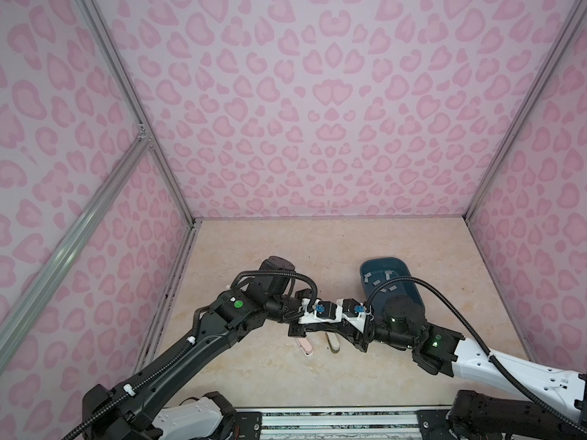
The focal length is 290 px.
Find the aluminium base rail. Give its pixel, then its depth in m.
(439, 428), 0.744 m
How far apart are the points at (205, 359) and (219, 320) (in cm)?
6.2
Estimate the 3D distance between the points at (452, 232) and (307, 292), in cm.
82.1
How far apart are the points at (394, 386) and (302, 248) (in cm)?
56.6
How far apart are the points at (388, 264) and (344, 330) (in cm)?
42.2
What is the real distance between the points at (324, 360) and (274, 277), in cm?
43.7
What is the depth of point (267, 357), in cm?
86.9
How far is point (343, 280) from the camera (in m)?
1.034
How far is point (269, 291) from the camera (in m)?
0.560
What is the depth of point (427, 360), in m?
0.557
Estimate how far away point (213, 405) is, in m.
0.639
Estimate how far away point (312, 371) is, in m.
0.842
